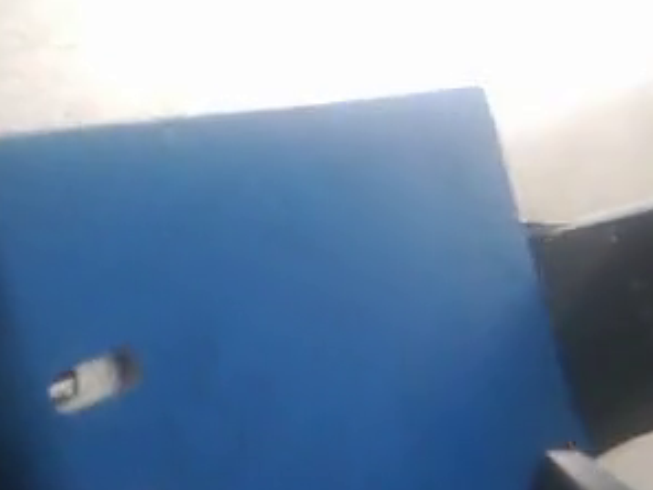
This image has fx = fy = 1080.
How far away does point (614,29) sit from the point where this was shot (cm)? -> 46.9
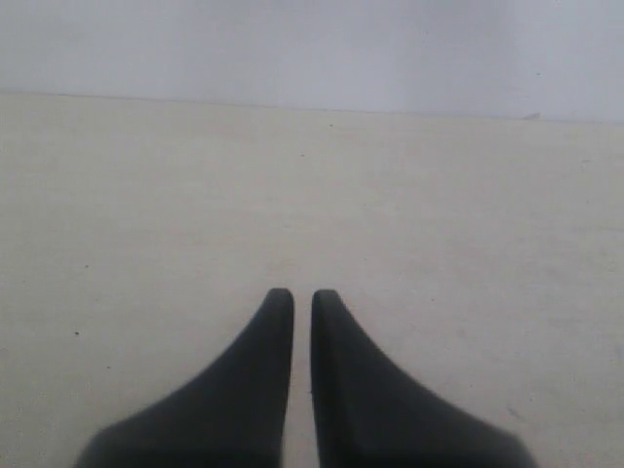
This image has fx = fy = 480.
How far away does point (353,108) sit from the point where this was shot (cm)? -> 65.9
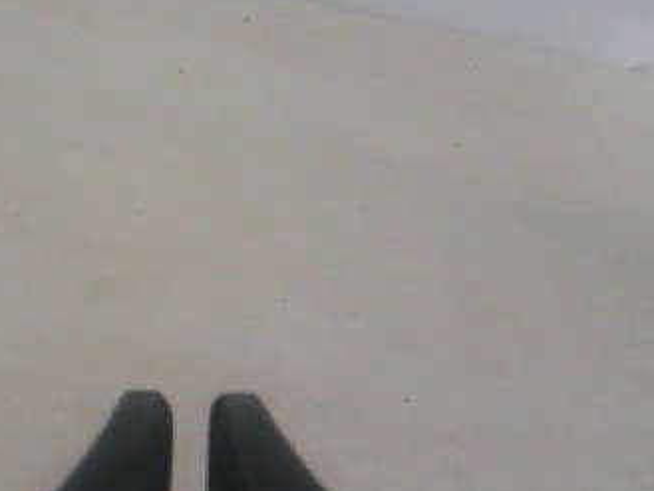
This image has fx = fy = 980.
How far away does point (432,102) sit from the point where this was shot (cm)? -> 60.0
